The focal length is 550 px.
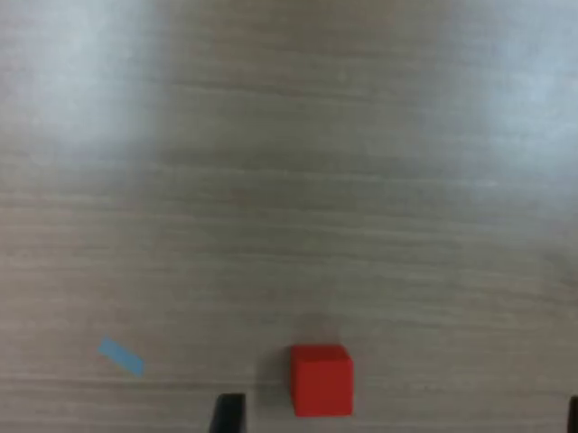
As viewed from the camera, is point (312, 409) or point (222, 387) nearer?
point (312, 409)

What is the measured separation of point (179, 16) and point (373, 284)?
0.157 metres

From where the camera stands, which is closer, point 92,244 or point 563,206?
point 92,244

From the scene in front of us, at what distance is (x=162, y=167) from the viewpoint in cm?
26.0

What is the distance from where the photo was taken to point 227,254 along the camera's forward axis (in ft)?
0.868

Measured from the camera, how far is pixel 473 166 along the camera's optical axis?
10.83 inches

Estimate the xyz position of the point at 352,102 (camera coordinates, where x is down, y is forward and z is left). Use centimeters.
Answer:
(-5.6, 26.7, -3.1)

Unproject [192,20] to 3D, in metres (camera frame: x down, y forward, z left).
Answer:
(-0.092, 0.258, 0.044)

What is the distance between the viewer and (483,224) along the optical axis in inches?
10.91

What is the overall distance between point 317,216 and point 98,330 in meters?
0.116

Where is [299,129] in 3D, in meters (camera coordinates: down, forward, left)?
(-0.043, 0.265, -0.005)

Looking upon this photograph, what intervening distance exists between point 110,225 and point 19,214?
40mm

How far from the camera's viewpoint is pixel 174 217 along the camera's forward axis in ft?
0.857

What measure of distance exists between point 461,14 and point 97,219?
19.9 centimetres

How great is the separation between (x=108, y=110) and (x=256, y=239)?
9.0 cm

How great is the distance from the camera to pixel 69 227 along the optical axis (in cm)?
25.7

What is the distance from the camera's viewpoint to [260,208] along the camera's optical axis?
0.870ft

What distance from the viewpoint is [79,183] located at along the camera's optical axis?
256 mm

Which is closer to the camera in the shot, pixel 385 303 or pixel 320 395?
pixel 320 395

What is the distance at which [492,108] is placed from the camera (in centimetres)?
27.5

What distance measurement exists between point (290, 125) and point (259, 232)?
0.053m
